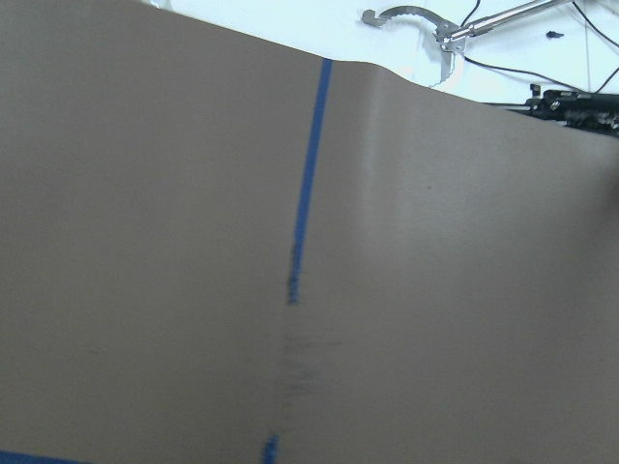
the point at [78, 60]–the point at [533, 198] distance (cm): 45
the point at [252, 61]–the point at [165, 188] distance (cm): 15
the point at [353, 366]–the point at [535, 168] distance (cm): 28
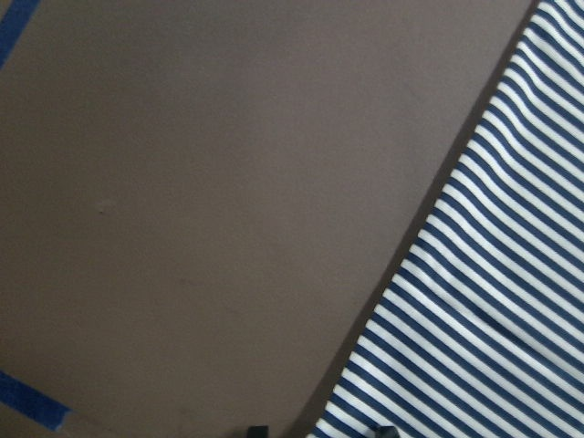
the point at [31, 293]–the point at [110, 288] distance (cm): 3
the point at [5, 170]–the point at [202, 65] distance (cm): 9
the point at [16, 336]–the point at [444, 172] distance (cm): 18
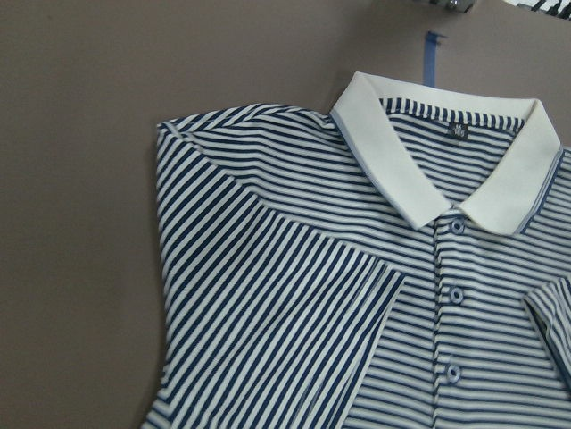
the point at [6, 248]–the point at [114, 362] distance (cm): 9
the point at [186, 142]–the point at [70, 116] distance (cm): 8
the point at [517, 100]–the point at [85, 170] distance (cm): 32
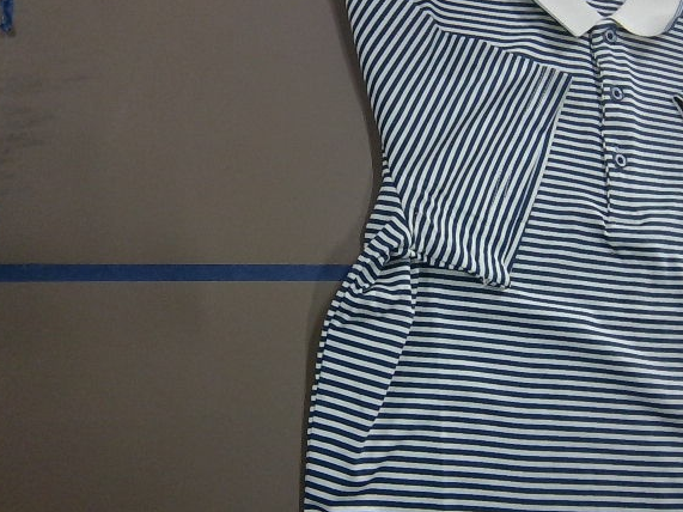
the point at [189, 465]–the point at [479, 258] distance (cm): 21
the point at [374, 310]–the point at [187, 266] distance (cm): 11
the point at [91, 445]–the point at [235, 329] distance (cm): 10
